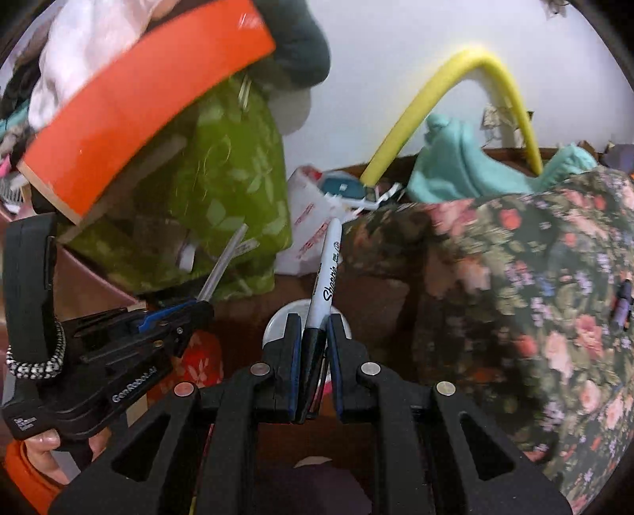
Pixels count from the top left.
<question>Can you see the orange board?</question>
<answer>Yes</answer>
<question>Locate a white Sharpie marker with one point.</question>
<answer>(327, 269)</answer>
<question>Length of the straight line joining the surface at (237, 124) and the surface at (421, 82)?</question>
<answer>Around 0.653 metres</answer>
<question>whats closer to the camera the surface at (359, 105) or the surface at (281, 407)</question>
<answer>The surface at (281, 407)</answer>
